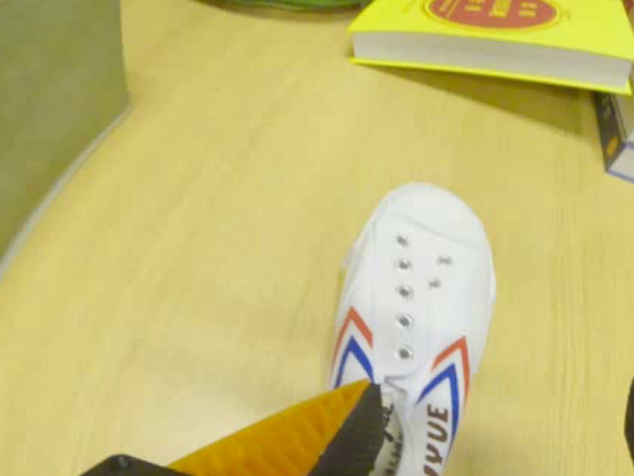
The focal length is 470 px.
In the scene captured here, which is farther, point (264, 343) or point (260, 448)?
point (264, 343)

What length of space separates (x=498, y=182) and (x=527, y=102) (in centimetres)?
14.7

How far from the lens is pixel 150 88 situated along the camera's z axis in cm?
37.4

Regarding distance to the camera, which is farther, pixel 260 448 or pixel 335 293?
pixel 335 293

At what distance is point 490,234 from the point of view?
0.32m

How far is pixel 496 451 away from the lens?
0.22 meters

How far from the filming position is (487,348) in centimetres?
26.2

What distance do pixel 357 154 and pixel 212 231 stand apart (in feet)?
0.44

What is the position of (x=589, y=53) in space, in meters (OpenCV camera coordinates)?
(0.211, -0.176, 0.311)

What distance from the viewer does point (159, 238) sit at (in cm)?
28.7

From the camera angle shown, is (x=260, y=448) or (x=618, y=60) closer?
(x=260, y=448)

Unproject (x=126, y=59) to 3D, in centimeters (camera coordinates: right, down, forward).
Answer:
(-20.2, -17.8, 39.7)

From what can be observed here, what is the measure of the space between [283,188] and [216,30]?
0.830 feet

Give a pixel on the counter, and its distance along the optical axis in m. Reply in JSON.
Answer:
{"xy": [203, 256], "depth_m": 0.285}

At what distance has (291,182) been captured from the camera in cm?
33.0

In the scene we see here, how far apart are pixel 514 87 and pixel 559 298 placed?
0.925 feet

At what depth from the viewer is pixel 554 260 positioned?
12.11 inches

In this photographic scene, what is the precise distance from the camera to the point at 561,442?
224 mm
